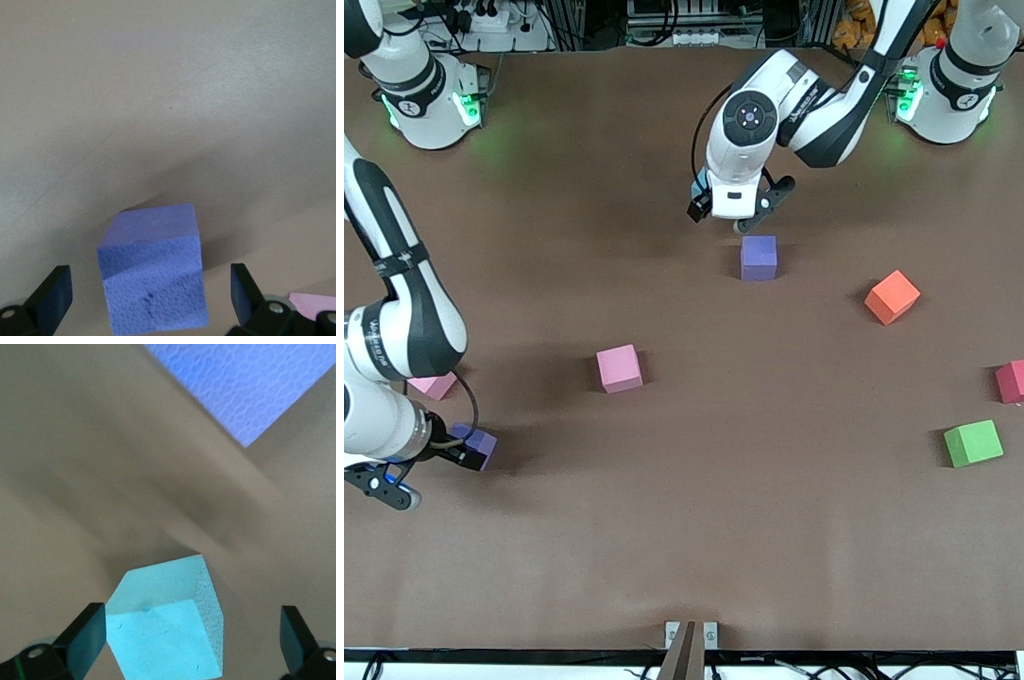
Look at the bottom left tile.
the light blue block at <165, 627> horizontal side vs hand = left
